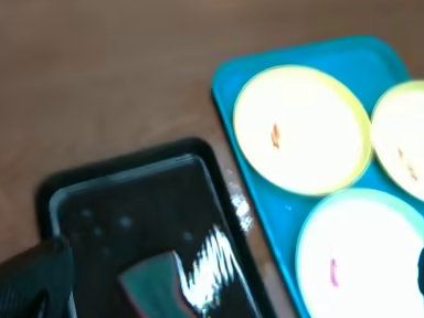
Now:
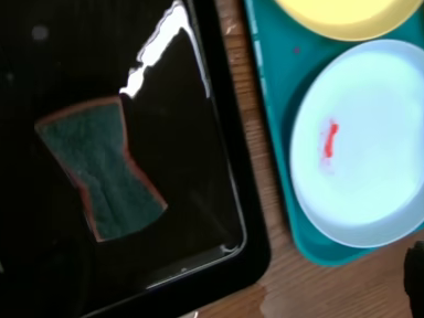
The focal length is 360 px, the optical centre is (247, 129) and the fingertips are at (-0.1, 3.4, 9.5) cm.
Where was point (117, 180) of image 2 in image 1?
[172, 312]
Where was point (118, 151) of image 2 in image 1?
[173, 290]
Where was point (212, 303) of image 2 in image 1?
out of view
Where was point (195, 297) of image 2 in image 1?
out of view
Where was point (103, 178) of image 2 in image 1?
[162, 310]
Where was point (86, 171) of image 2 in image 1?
[151, 306]
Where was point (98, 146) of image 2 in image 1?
[160, 286]
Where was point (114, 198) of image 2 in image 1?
out of view
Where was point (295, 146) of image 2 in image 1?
[301, 271]
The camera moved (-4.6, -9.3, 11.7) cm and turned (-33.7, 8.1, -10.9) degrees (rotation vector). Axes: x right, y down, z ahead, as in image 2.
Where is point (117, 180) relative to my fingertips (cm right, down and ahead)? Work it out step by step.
Same point in image 1: (172, 312)
Lens distortion: small
With the camera's turn undone = (172, 312) rotated by (33.7, -8.1, 10.9) degrees = (114, 69)
Disparity in y = 69 - 180 = -111 px
Pixels from centre = 69 - 129 = -60 px
Depth = (focal length · move down - pixels from centre · move ahead) / disparity = (360 · (-9.3) - (-60) · 11.7) / (-111) = (-3348 - (-702)) / (-111) = -2646 / (-111) = 23.8 cm
Right of the camera = (x - centre x) · depth / focal length = (117 - 247) · 23.8 / 360 = -8.6 cm
Down from the camera = (y - centre y) · depth / focal length = (180 - 129) · 23.8 / 360 = 3.4 cm
Offset = (right, down, depth) - fingertips = (-8.6, 3.4, 23.8) - (-0.1, 3.4, 9.5) = (-8.5, 0.0, 14.3) cm
Between the fingers? no
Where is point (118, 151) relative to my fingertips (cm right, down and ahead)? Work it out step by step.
Same point in image 1: (173, 290)
Lens distortion: small
With the camera's turn undone = (173, 290) rotated by (33.7, -8.1, 10.9) degrees = (115, 50)
Disparity in y = 50 - 151 = -101 px
Pixels from centre = 50 - 129 = -79 px
Depth = (focal length · move down - pixels from centre · move ahead) / disparity = (360 · (-9.3) - (-79) · 11.7) / (-101) = (-3348 - (-924.3)) / (-101) = -2423.7 / (-101) = 24.0 cm
Right of the camera = (x - centre x) · depth / focal length = (118 - 247) · 24.0 / 360 = -8.6 cm
Down from the camera = (y - centre y) · depth / focal length = (151 - 129) · 24.0 / 360 = 1.5 cm
Offset = (right, down, depth) - fingertips = (-8.6, 1.5, 24.0) - (-0.1, 3.4, 9.5) = (-8.5, -1.9, 14.5) cm
Between the fingers? no
